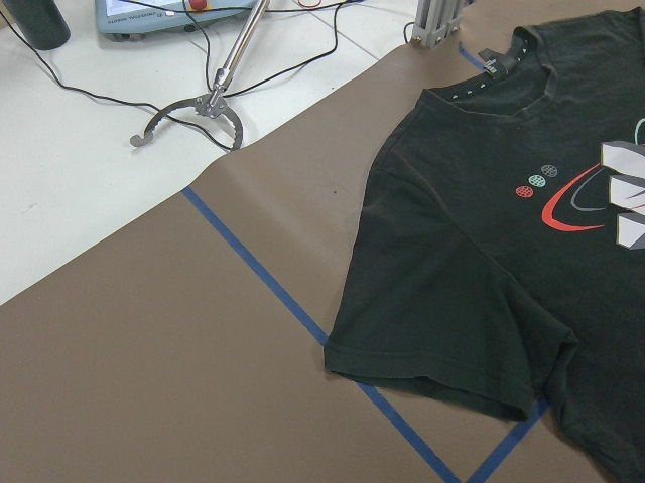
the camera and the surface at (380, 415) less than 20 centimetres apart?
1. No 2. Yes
1. No
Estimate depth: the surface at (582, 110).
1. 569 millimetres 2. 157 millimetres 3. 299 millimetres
1. 569 millimetres
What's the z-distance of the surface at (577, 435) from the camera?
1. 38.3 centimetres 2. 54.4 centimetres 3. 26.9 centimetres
1. 38.3 centimetres
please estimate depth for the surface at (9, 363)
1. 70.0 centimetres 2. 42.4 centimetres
2. 42.4 centimetres
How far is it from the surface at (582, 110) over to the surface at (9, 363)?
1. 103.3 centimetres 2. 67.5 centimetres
2. 67.5 centimetres
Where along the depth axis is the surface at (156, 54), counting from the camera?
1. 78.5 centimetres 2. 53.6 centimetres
1. 78.5 centimetres
